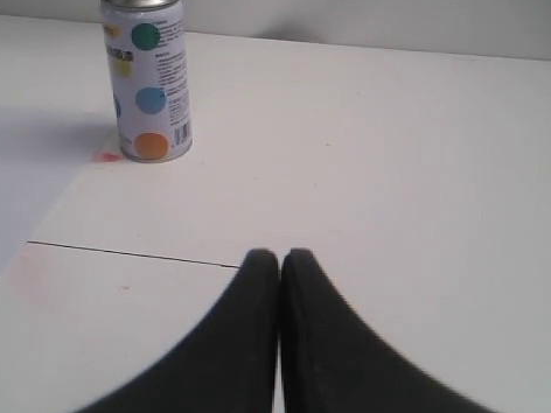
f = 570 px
What's the z-distance of the spray can at (x=145, y=79) from the camera?
Options: 43.4 cm | 86.4 cm
=> 43.4 cm
Camera-wise, the spot at pixel (x=497, y=229) or the spot at pixel (x=321, y=329), which is closer?
Options: the spot at pixel (x=321, y=329) | the spot at pixel (x=497, y=229)
=> the spot at pixel (x=321, y=329)
Using depth, how far is the spray can at (x=145, y=79) from the spot at pixel (x=124, y=7)?
Options: 10.0 cm | 5.6 cm | 17.7 cm
=> 5.6 cm
At what distance from the camera does the spot at pixel (x=511, y=217) appear?
Options: 43.9 cm | 77.8 cm | 137.9 cm
=> 43.9 cm
Find the real distance, not the image one, between the spot at pixel (x=321, y=329) and the spot at pixel (x=30, y=202).
Options: 39.6 cm | 21.7 cm
=> 39.6 cm
Compute the depth of the spot at pixel (x=124, y=7) in camera coordinates.
Options: 18.4 cm | 40.2 cm
=> 40.2 cm
